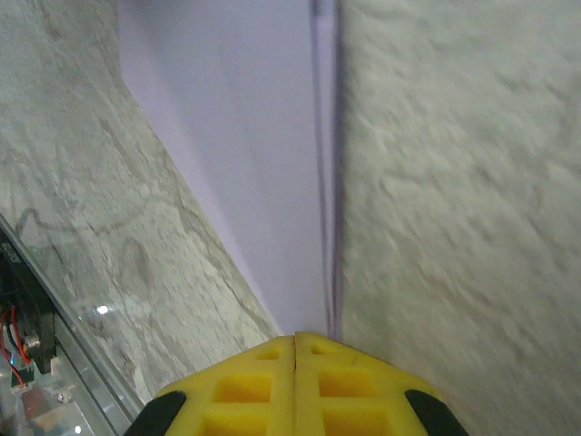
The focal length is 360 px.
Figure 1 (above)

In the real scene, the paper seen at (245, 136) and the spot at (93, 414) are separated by 24.5 centimetres, point to point.
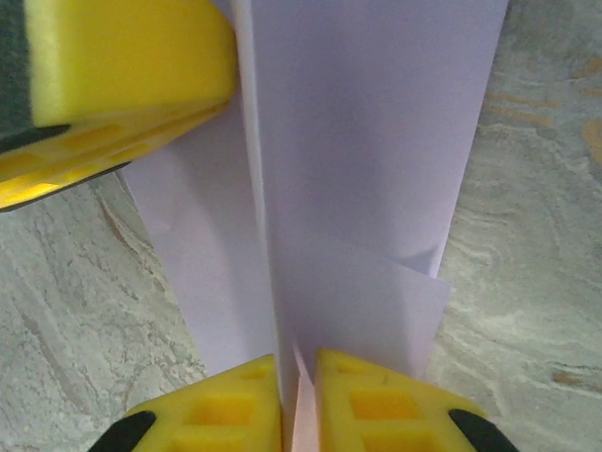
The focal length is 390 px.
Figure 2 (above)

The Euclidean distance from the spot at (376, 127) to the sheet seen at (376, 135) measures 0.2 centimetres.
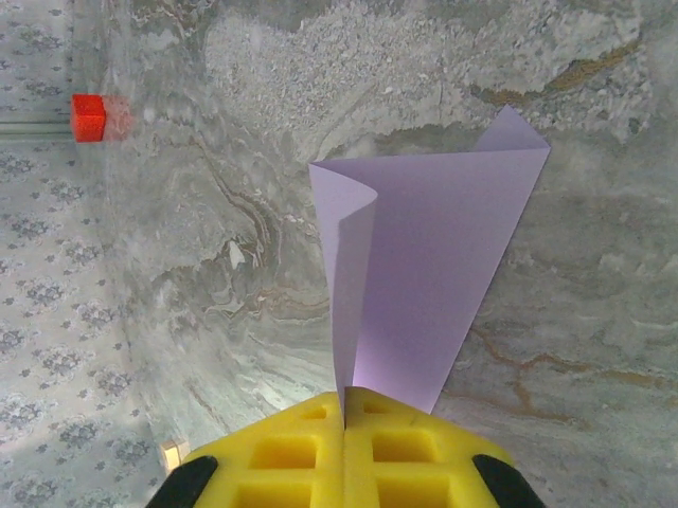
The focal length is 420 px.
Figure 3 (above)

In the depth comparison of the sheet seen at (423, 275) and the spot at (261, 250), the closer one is the sheet seen at (423, 275).
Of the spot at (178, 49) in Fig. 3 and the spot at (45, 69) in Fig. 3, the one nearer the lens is the spot at (178, 49) in Fig. 3.
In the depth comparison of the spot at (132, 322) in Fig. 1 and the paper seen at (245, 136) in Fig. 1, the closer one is the paper seen at (245, 136) in Fig. 1.
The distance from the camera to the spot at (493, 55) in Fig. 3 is 10.9 centimetres.
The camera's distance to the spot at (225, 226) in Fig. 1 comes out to 11.0 centimetres.
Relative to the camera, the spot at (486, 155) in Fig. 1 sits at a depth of 6.0 centimetres.
